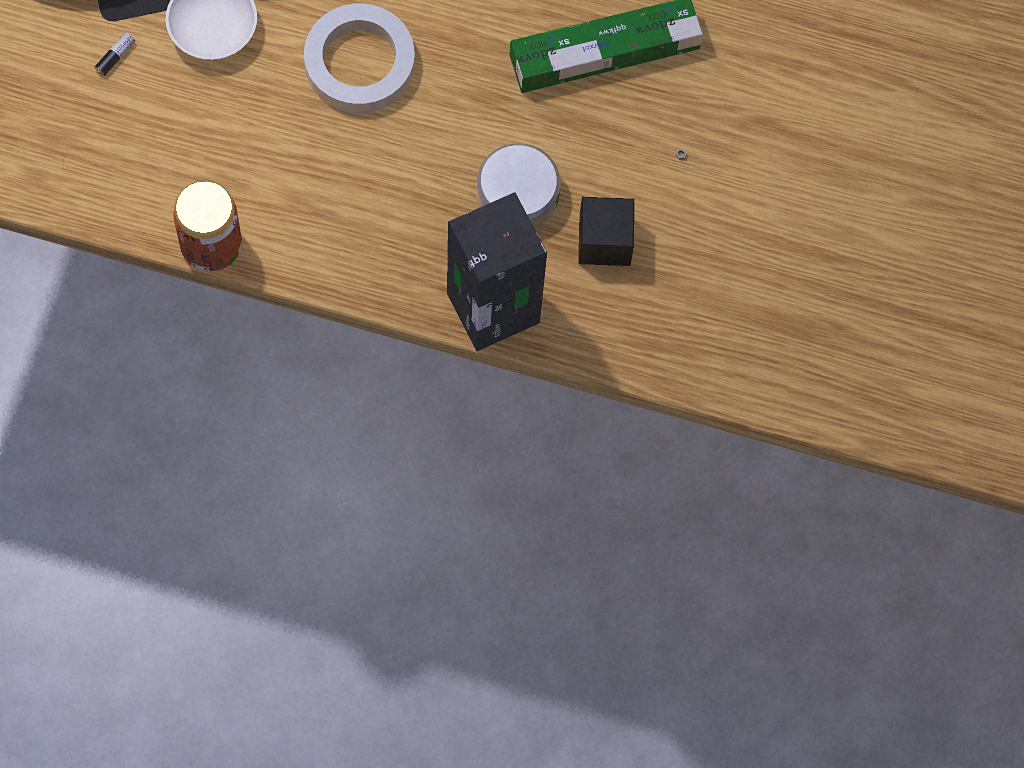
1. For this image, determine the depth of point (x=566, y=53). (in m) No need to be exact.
2.9m, roughly.
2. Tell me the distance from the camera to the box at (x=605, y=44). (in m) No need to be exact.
Somewhere near 2.9m.
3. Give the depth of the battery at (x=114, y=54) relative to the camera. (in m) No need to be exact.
Approximately 2.9m.
